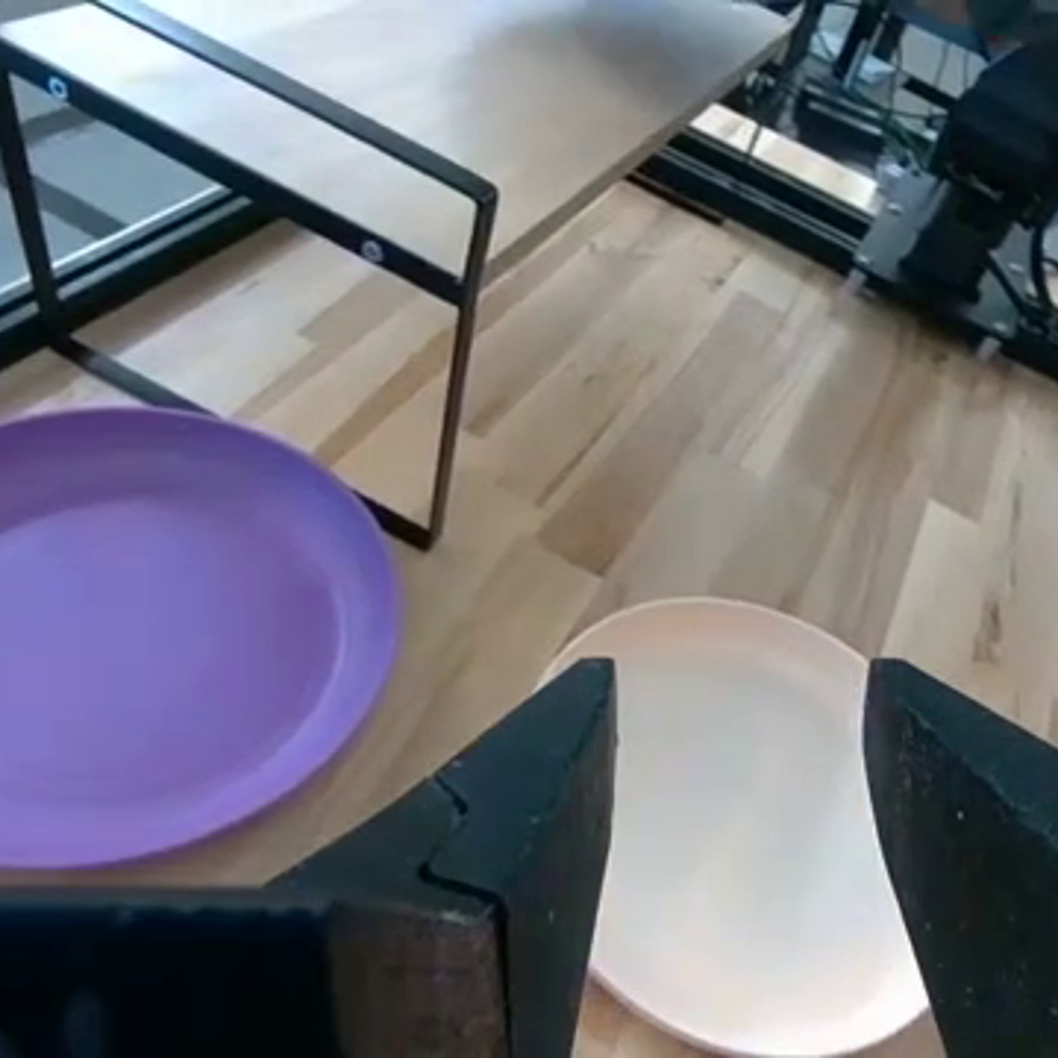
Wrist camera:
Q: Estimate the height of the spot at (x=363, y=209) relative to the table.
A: 148 mm
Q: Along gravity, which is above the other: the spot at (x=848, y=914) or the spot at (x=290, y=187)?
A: The spot at (x=290, y=187)
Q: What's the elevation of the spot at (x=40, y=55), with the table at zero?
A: 148 mm
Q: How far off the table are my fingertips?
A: 245 mm
